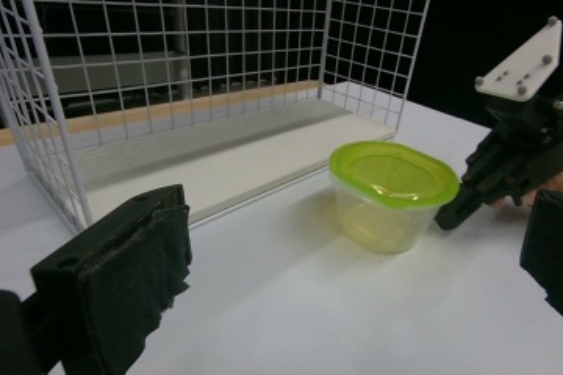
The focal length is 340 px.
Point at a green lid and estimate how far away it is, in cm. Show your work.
Position in the image: (398, 175)
Endpoints: (335, 150), (450, 198)
Span in pixels = sqrt((450 - 335)^2 + (198 - 150)^2) = 125 px
Actual span: about 10.3 cm
Depth = focal length * actual span / span in pixels = 340 * 10.3 / 125 = 28.0 cm
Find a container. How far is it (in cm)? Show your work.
Position in the image: (388, 214)
Endpoints: (337, 196), (452, 196)
Span in pixels = 452 - 337 = 115 px
Actual span: about 8.9 cm
Depth = focal length * actual span / span in pixels = 340 * 8.9 / 115 = 26.3 cm
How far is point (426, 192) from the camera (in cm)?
26.0
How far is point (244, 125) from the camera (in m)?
0.432
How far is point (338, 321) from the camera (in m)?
0.220
